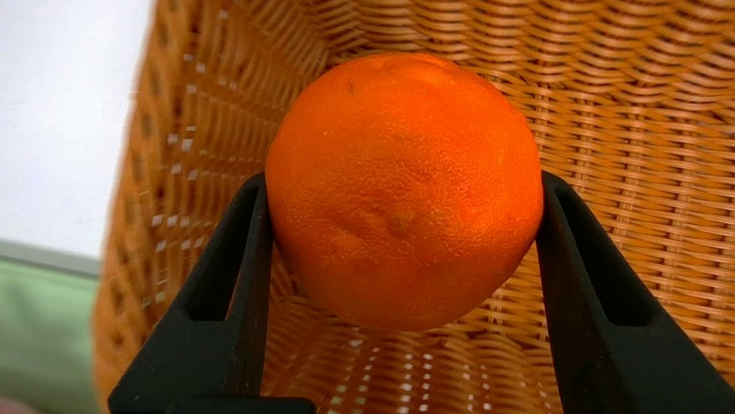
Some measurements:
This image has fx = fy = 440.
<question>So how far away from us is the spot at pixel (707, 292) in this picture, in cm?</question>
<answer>19.5 cm</answer>
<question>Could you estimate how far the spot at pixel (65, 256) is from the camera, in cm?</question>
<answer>22.0 cm</answer>
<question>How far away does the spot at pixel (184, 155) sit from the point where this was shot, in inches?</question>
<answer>5.6 in</answer>
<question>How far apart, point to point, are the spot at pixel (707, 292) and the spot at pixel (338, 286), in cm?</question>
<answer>18.4 cm</answer>
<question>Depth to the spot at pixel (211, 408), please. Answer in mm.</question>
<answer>62 mm</answer>
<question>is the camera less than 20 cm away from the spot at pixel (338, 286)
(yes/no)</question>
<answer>yes</answer>
